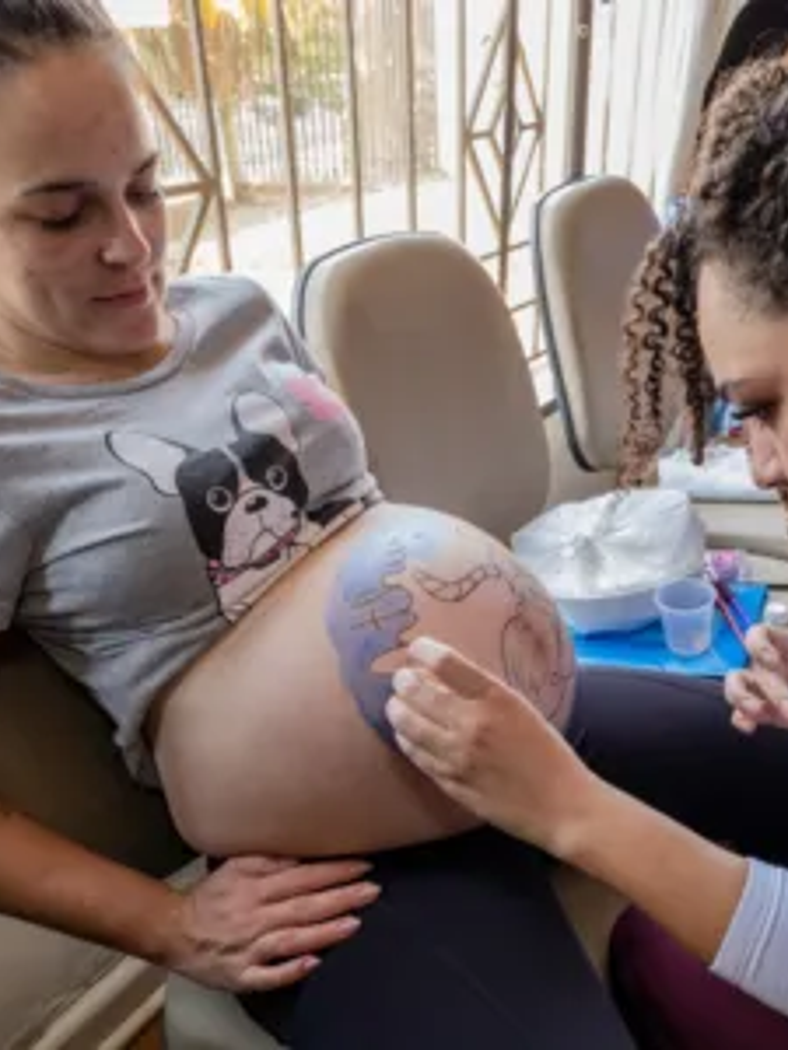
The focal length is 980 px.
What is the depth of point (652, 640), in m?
1.41
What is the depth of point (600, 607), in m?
1.43
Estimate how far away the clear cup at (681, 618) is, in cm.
139.4
